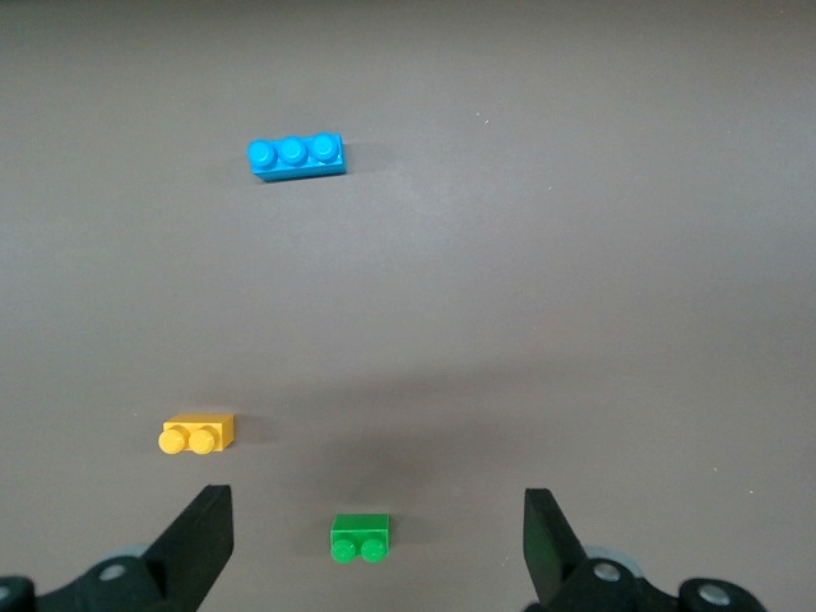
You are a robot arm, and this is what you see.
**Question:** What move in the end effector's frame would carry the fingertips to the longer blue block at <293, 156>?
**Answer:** 10.8 cm left, 18.8 cm up, 34.6 cm forward

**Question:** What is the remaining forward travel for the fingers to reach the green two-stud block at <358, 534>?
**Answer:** Approximately 35.3 cm

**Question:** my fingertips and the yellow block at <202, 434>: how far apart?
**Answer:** Approximately 40.9 cm

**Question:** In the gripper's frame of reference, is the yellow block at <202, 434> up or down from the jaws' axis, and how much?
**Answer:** 9.5 cm down

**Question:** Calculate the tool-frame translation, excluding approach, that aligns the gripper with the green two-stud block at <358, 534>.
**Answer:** 4.8 cm left, 21.2 cm down

